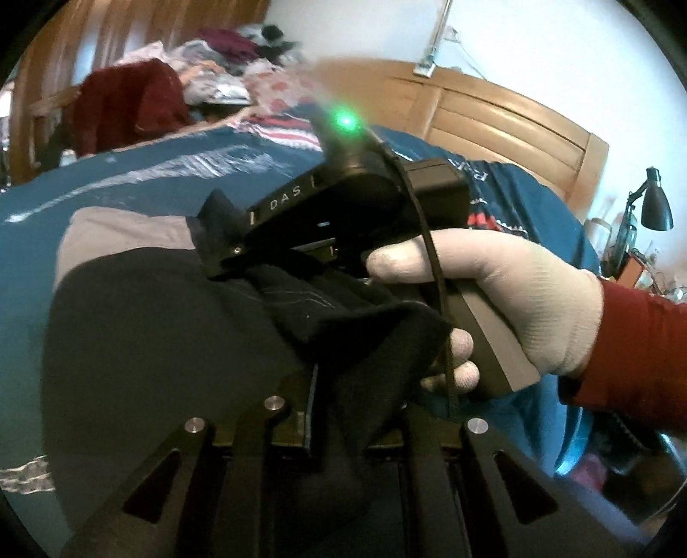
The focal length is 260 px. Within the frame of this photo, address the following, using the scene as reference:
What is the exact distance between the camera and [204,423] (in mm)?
68

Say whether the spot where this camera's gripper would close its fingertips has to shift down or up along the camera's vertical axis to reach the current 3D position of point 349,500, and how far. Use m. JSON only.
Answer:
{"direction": "down", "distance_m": 0.044}

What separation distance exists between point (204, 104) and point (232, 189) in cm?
112.0

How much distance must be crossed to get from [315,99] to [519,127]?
85.2 centimetres

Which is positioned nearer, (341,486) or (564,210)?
(341,486)

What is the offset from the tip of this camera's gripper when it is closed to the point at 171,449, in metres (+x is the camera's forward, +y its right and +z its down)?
(-0.078, -0.049, 0.012)

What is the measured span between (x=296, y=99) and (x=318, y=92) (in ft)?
0.489

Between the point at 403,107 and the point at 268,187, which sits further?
the point at 403,107

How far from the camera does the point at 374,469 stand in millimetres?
75

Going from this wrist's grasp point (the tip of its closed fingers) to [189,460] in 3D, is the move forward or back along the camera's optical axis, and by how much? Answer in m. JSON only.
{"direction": "back", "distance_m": 0.080}

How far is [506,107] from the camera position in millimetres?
673

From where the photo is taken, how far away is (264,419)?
72 mm

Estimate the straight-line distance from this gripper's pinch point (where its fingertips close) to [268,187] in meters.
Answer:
0.442

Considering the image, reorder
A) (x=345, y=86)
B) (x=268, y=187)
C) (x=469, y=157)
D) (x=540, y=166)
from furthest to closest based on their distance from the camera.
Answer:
(x=345, y=86), (x=469, y=157), (x=540, y=166), (x=268, y=187)

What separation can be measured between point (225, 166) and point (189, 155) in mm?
185

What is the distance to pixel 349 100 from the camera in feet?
3.472

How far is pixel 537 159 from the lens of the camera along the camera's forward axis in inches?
26.36

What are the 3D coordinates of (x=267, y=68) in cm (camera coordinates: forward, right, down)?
(103.8, -41.9, -120.5)

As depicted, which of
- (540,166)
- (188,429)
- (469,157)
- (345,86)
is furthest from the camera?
(345,86)

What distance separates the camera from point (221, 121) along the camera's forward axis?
994 mm

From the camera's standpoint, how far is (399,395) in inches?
3.14

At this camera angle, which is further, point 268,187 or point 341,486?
point 268,187

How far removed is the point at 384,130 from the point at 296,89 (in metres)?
0.564

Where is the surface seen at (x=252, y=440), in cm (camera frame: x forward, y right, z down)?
(6.2, -2.6, 4.4)

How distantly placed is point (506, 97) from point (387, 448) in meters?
1.134

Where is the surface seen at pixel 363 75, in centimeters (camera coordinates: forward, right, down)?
(97.5, 9.6, -102.2)

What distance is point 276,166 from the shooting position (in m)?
0.575
